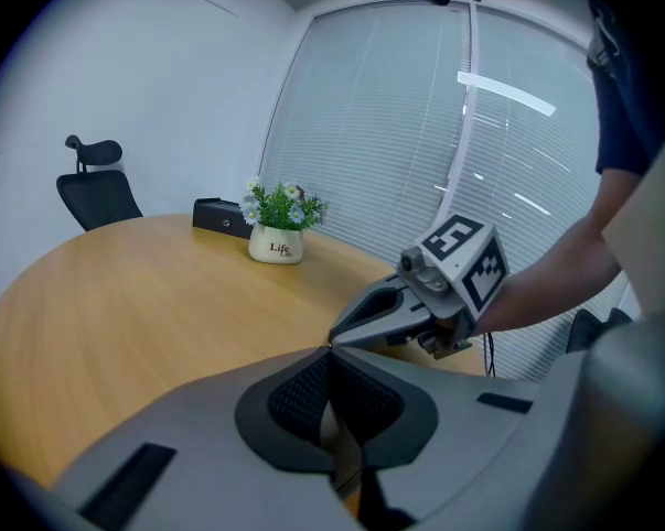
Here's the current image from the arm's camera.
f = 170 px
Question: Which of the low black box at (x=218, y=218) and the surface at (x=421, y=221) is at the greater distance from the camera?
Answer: surface at (x=421, y=221)

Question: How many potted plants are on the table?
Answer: Just one.

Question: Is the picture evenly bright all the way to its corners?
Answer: No, the corners fade to dark while the middle is well lit.

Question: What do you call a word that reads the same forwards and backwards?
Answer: A palindrome.

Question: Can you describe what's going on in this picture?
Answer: A gripper reaches over a round-edged wooden table in a room with white walls and large windows covered by blinds. On the right, a person's arm holds a second gripper with black-and-white square markers on it. A pot of flowers and a dark box sit on the table, and an office chair stands behind it.

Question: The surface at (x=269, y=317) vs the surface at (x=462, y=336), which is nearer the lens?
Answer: surface at (x=462, y=336)

